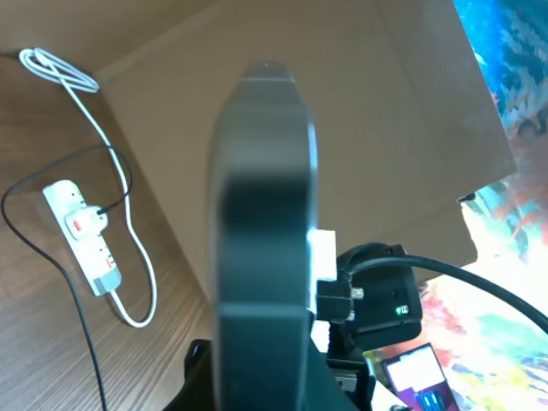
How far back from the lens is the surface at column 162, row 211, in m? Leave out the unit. 0.942
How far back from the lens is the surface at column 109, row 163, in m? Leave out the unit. 0.809
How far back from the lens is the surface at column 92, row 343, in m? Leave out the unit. 0.588
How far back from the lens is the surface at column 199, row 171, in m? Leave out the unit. 0.907
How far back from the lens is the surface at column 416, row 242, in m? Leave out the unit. 0.855
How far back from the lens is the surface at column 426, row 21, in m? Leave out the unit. 0.770
